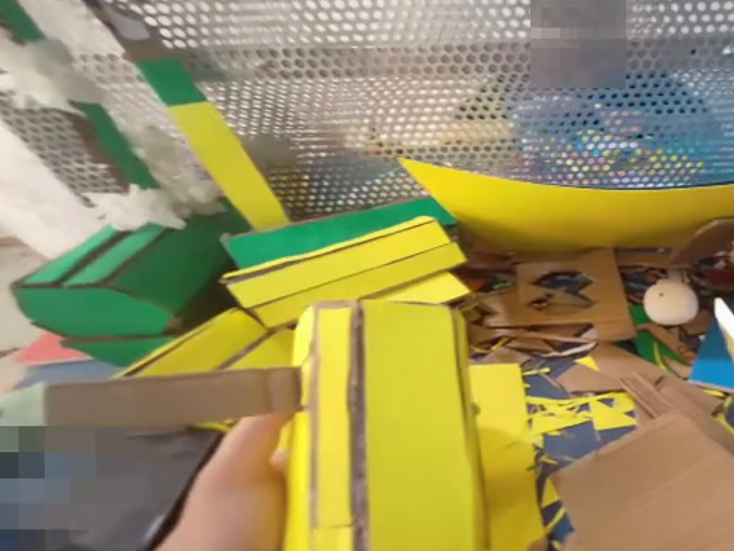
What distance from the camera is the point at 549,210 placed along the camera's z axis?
0.398 m

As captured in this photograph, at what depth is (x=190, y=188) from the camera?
21.64 inches

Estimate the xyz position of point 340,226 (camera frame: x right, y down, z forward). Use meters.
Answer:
(-0.018, -0.057, 0.501)

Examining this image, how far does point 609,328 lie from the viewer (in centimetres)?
39.1

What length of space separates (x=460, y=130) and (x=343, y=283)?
576 millimetres

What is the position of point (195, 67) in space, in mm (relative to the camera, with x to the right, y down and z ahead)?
(-124, -225, 537)

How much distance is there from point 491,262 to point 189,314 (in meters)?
0.272

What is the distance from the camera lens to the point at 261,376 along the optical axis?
25.6 cm

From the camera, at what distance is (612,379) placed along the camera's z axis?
344mm

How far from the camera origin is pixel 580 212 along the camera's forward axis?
15.22 inches

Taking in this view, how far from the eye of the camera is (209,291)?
1.554ft

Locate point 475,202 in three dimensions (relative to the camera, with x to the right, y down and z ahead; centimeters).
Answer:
(8.8, -8.1, 41.6)

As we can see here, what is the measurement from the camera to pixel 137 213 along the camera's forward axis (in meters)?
0.528

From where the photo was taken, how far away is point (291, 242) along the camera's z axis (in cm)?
50.0

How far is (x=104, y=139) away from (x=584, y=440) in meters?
0.487
